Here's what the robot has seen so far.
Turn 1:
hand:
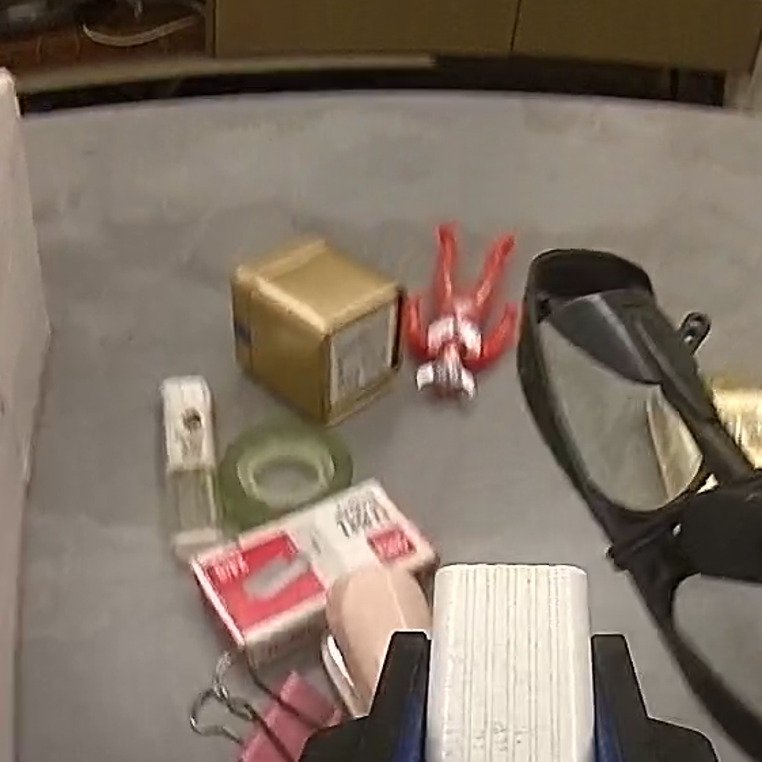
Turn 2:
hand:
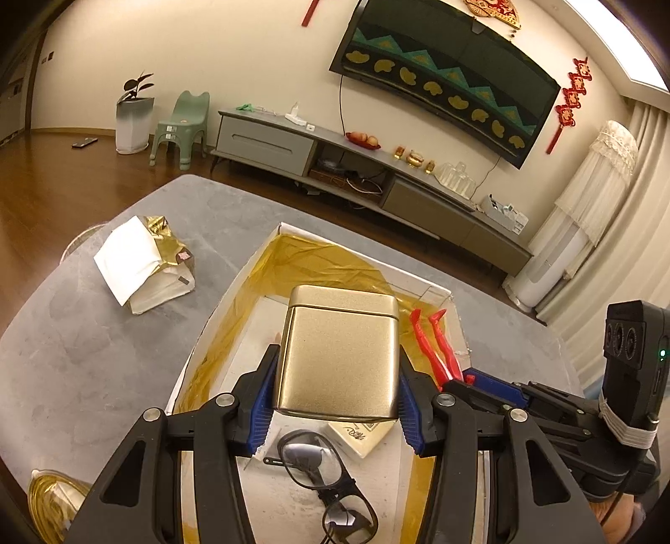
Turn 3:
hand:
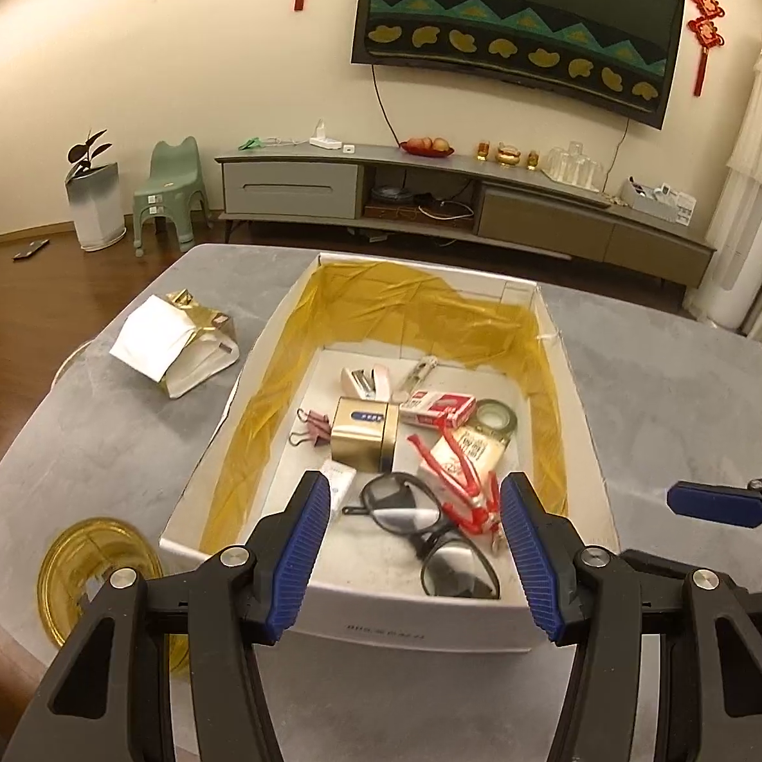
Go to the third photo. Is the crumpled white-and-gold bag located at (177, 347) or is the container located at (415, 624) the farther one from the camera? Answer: the crumpled white-and-gold bag
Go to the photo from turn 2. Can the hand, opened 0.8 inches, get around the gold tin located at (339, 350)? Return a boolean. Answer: false
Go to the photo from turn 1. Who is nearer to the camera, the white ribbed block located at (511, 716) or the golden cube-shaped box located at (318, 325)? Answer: the white ribbed block
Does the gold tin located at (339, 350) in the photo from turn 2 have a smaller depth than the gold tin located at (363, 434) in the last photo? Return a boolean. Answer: true
